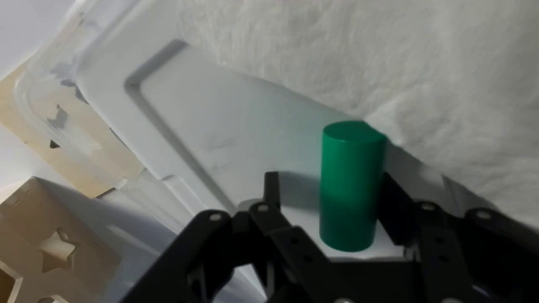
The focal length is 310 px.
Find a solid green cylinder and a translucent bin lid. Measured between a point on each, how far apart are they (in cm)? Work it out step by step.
Solid green cylinder: pixel (353, 185), depth ≈ 13.7 cm
Translucent bin lid: pixel (202, 126), depth ≈ 15.4 cm
Difference across the image ≈ 7.6 cm
Depth difference = 15.4 - 13.7 = 1.7 cm
Total distance = sqrt(difference across the image^2 + depth difference^2) = sqrt(7.6^2 + 1.7^2) = 7.8 cm
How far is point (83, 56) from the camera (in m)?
0.138
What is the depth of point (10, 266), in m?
0.264
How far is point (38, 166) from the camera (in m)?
0.301
